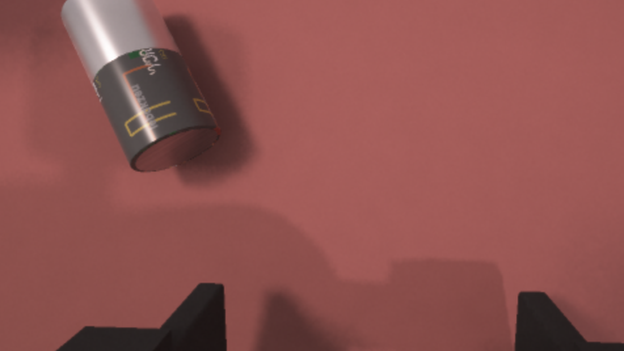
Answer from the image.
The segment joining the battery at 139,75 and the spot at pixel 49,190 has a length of sixty-two millimetres.
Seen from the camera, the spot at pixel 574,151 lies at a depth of one hundred ten millimetres.
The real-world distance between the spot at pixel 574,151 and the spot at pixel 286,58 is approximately ninety millimetres.
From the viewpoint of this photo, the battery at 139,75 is one hundred fourteen millimetres away.
